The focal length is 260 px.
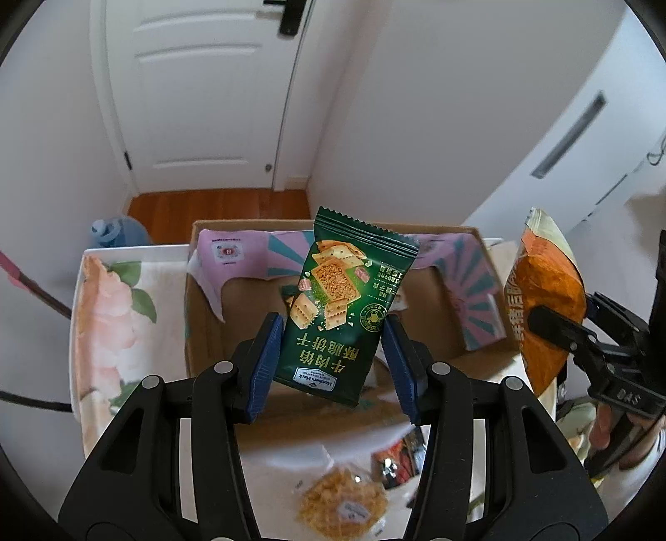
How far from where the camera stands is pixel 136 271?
23.0 centimetres

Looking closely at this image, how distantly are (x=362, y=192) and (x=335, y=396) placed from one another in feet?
2.300

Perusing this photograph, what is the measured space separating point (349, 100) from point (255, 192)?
0.679 metres

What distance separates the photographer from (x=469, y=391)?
62 mm

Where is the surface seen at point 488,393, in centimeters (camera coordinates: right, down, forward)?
(5.1, 4.6, 6.3)

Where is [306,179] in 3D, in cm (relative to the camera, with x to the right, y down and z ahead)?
(-13.9, -38.7, 128.4)

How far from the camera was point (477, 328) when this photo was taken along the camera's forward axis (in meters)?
0.277

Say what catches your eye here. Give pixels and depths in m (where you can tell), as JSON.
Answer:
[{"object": "yellow round-pattern packet", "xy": [344, 506]}, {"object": "green cracker packet", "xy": [349, 306], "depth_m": 0.114}, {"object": "orange bag", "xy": [541, 291]}, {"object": "open cardboard box", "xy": [208, 329], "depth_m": 0.181}]

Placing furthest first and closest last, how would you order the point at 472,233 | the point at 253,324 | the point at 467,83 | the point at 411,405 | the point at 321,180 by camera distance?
the point at 321,180
the point at 467,83
the point at 472,233
the point at 253,324
the point at 411,405

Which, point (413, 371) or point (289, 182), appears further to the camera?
point (289, 182)

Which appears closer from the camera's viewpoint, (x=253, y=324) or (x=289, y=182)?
(x=253, y=324)

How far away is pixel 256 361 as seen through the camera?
3.22 inches

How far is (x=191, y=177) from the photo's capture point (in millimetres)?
1068

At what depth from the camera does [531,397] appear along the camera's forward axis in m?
0.052

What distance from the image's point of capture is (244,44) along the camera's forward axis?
0.595 m

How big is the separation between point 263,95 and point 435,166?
0.727 meters

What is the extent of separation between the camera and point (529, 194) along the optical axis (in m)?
0.340

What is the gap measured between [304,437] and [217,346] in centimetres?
11.0
